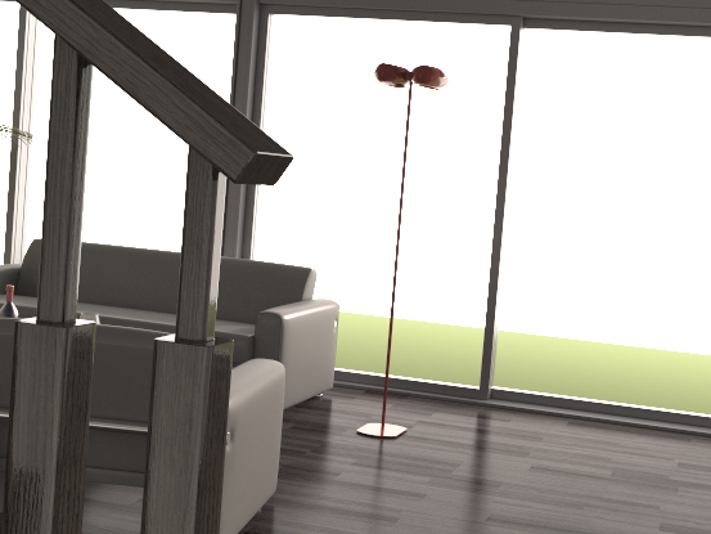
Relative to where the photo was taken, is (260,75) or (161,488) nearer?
(161,488)

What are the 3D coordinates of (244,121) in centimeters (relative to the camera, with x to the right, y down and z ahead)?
(-8, -11, 84)

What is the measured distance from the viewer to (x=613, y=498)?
4697mm

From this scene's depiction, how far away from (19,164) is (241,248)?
1.66 m

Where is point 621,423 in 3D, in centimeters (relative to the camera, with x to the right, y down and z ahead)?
(147, 87, 621)

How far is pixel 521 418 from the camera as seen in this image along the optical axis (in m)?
6.19

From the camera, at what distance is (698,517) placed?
177 inches

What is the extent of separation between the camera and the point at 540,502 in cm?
457

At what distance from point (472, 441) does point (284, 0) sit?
9.52 feet

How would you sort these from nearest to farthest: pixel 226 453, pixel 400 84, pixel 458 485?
pixel 226 453
pixel 458 485
pixel 400 84

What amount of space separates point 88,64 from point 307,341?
5186 millimetres

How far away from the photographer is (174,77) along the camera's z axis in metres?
0.81

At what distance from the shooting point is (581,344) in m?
9.38

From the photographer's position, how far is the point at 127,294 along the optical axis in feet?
21.8

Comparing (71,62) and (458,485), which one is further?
(458,485)

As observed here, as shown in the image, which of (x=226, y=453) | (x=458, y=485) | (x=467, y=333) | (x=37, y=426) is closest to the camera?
(x=37, y=426)

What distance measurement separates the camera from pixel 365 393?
6.61 meters

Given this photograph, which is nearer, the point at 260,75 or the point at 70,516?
the point at 70,516

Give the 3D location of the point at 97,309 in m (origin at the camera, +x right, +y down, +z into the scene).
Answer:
(-1.37, 0.22, 6.20)

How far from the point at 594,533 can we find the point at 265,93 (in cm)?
371

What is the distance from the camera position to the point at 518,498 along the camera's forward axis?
4.60 meters

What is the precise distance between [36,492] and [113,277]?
5.94 m

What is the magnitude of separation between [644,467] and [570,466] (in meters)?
0.37
